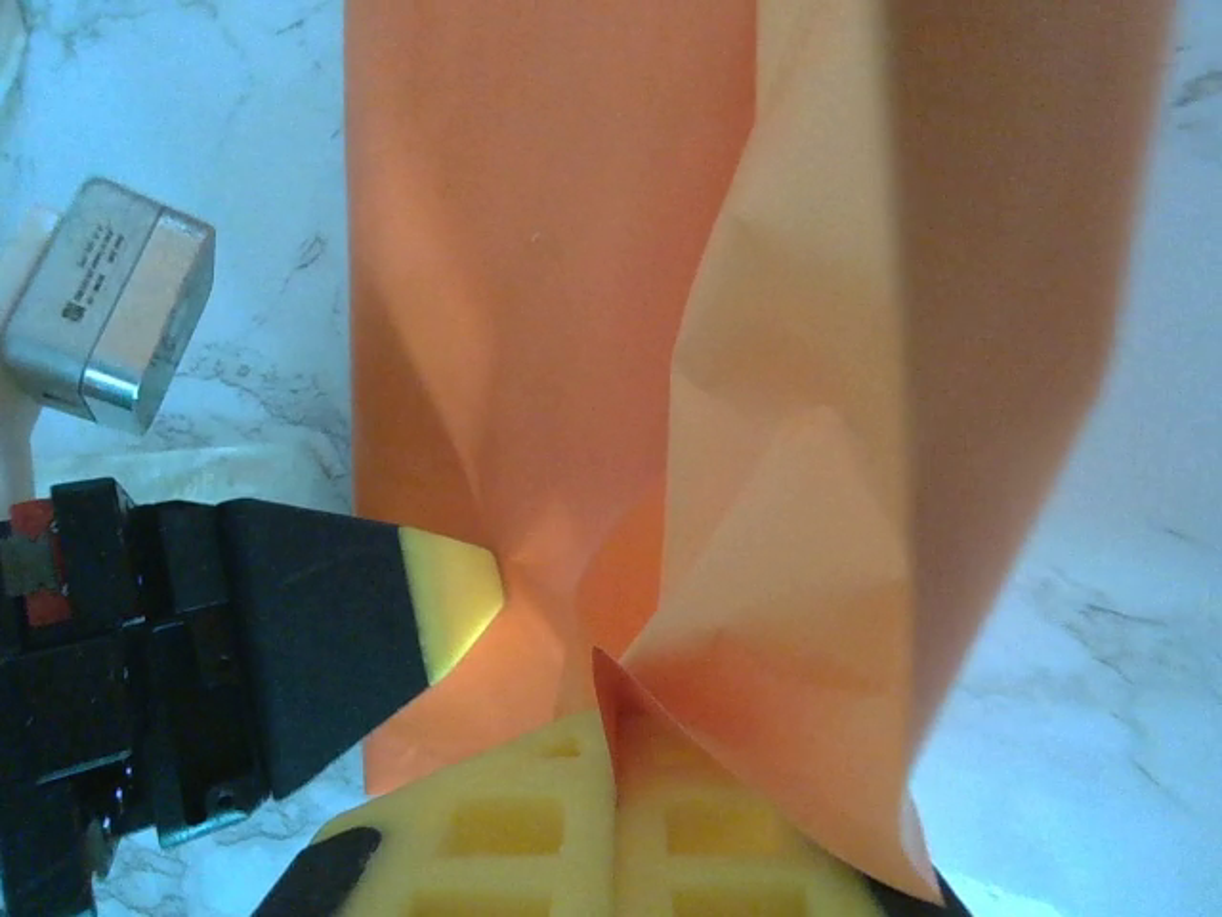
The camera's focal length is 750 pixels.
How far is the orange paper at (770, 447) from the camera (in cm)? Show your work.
Real span ≈ 18.0 cm
Edge pixels: (356, 447), (1066, 447)
Apparent span = 1066 − 356 = 710 px
Distance = focal length × real span ÷ apparent span = 750 × 18.0 ÷ 710 = 19.0 cm
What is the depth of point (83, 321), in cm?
14.4
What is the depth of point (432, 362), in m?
0.206
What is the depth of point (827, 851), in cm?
6.1
